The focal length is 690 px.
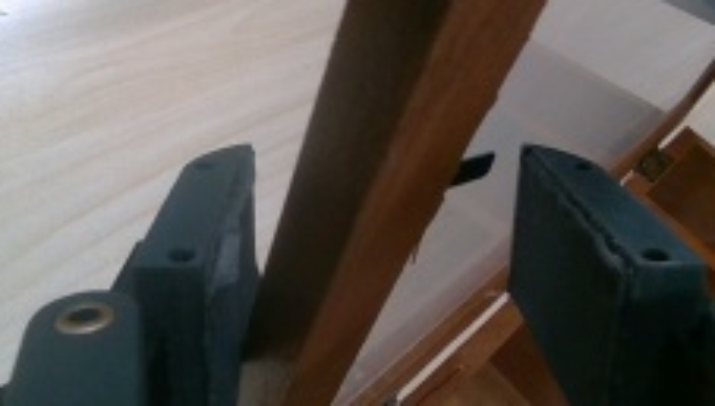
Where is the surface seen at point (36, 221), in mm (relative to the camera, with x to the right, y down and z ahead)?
(-105, 6, 219)

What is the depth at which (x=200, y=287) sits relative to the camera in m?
0.07

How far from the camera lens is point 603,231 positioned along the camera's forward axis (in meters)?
0.07

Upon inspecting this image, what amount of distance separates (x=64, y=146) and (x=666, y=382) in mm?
219

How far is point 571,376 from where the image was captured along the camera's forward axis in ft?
0.27

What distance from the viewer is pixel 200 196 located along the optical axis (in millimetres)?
83

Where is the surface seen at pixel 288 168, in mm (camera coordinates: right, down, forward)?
(-28, -14, 273)

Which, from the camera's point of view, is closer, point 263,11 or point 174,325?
point 174,325

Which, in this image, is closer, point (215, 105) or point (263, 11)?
point (215, 105)

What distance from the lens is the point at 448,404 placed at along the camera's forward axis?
235mm

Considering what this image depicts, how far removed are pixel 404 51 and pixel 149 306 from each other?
3.8 cm

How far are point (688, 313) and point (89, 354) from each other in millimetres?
58

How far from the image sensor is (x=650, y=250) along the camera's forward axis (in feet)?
0.23

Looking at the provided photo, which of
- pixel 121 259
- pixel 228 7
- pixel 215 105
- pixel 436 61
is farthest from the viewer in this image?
pixel 228 7

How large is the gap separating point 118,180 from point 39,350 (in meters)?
0.19

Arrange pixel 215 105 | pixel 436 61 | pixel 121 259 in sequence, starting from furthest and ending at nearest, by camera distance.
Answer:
1. pixel 215 105
2. pixel 121 259
3. pixel 436 61

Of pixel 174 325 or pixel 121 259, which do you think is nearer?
pixel 174 325

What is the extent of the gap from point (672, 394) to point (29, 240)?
0.645 feet

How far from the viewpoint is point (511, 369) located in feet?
0.83

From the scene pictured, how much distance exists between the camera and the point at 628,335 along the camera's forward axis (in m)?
0.07

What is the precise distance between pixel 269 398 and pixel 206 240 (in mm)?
24

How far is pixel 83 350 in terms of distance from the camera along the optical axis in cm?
6.1

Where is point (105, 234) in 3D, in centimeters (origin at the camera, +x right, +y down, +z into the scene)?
(-8.5, 1.1, 22.6)
